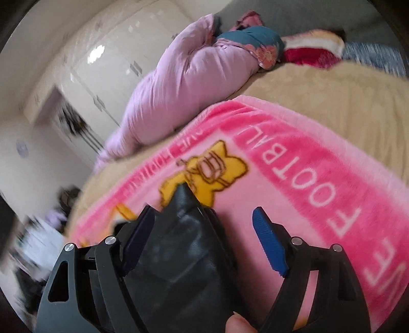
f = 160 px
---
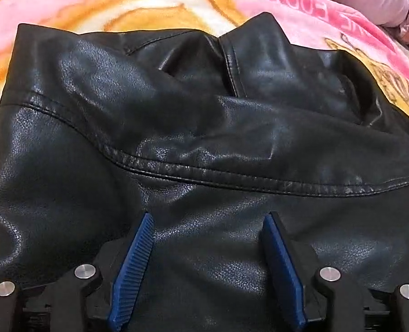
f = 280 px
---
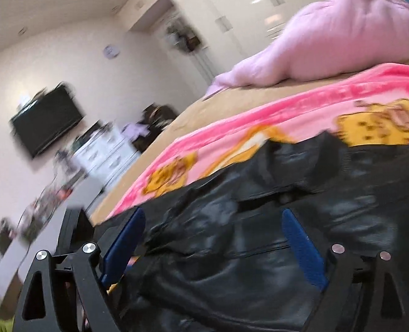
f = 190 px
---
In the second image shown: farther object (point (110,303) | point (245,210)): point (245,210)
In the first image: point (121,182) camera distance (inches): 21.9
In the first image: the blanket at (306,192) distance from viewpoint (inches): 6.7
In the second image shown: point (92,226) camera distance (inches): 3.8
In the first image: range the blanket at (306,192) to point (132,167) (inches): 28.8
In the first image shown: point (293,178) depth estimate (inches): 7.8
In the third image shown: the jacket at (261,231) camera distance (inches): 9.0
